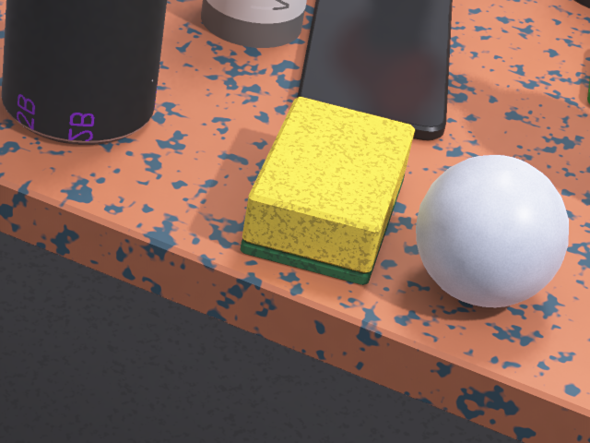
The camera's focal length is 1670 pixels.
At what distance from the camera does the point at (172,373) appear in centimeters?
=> Around 198.7cm.
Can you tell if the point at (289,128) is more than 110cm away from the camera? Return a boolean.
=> False
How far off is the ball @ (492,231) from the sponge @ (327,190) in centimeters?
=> Around 8.1cm.
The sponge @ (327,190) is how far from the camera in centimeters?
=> Around 73.3cm.
